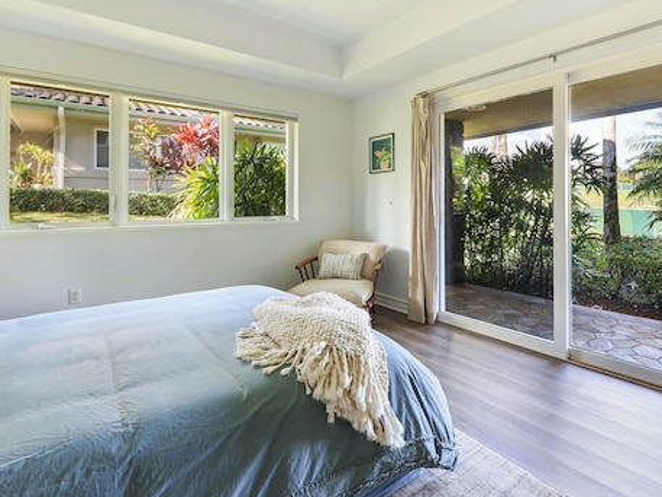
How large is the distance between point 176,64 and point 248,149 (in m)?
0.99

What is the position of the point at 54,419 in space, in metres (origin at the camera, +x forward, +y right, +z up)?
(1.14, -0.70, -0.44)

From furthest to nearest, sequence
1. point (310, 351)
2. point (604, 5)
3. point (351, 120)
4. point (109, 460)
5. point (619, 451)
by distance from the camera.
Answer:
point (351, 120) → point (604, 5) → point (619, 451) → point (310, 351) → point (109, 460)

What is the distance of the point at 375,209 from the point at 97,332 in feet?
10.7

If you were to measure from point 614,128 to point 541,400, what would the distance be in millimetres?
1906

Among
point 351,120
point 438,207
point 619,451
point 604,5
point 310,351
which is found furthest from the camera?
point 351,120

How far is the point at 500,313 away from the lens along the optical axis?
11.6 ft

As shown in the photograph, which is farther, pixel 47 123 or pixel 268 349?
pixel 47 123

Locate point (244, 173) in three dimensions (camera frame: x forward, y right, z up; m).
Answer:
(4.40, -0.88, 0.78)

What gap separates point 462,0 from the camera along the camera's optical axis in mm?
2788

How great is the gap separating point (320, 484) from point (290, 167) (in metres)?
3.78

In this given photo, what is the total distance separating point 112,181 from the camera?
3730mm

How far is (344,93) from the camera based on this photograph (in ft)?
15.1

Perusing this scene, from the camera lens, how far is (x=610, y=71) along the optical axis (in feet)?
8.54

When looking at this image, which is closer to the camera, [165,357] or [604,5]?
[165,357]

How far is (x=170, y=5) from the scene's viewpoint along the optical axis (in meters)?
3.18

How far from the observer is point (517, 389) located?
2455 mm

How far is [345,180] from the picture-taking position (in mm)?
4889

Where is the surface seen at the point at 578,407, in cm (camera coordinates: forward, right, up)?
(219, 140, -90)

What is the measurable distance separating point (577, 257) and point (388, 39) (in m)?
2.33

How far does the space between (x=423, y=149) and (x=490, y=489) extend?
2941 mm

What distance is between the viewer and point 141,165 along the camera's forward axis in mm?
3883
